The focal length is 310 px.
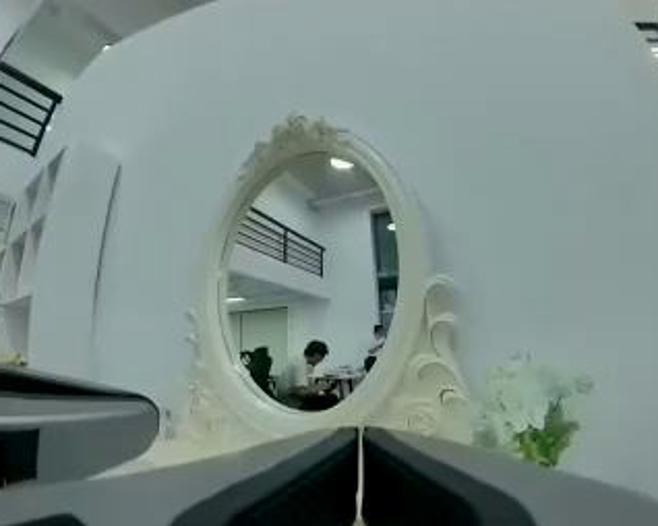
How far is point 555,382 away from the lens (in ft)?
1.006

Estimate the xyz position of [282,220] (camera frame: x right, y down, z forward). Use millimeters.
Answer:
(-110, -100, 730)

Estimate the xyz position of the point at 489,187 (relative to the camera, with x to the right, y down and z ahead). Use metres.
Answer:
(0.294, -0.142, 0.522)

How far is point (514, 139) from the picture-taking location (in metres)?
0.522

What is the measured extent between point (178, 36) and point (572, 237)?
191.2cm

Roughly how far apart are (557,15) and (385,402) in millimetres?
984

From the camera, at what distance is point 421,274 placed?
1.651 ft

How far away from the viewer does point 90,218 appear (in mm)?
1106

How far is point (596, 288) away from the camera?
0.402 meters

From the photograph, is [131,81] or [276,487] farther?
[131,81]

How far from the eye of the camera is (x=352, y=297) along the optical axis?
0.600 m

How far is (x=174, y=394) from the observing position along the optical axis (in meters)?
0.705

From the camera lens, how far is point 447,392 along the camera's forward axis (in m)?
0.440

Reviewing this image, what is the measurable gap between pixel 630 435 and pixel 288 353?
64.3 centimetres

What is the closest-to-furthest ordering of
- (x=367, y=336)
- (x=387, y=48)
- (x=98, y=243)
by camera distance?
1. (x=367, y=336)
2. (x=387, y=48)
3. (x=98, y=243)

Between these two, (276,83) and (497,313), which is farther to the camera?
(276,83)

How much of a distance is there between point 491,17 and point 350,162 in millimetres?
553

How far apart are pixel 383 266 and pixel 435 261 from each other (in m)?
0.100

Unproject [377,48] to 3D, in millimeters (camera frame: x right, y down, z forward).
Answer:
(120, -574, 732)

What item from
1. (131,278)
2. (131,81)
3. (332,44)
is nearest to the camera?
(332,44)

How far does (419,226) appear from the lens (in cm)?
53.0

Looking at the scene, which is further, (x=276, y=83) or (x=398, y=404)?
(x=276, y=83)

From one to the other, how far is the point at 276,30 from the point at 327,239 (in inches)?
33.80
